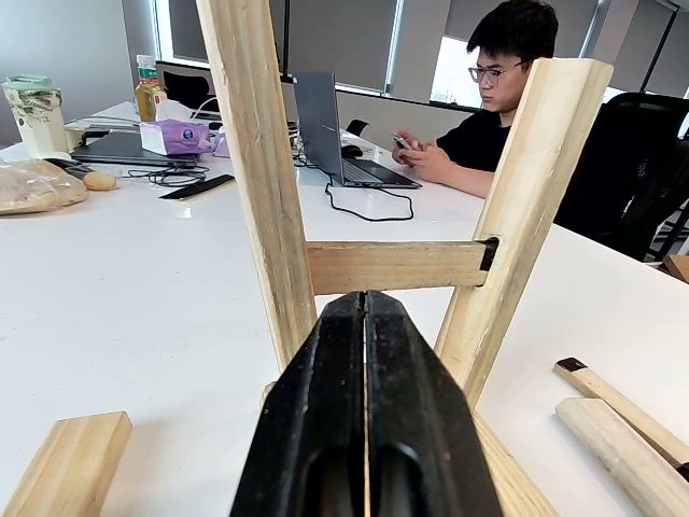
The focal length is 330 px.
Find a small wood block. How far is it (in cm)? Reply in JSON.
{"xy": [66, 481], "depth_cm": 15.3}
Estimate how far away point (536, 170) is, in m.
0.16
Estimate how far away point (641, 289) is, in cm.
50.3
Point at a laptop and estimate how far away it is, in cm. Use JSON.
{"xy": [324, 155], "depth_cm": 84.7}
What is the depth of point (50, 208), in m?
0.45
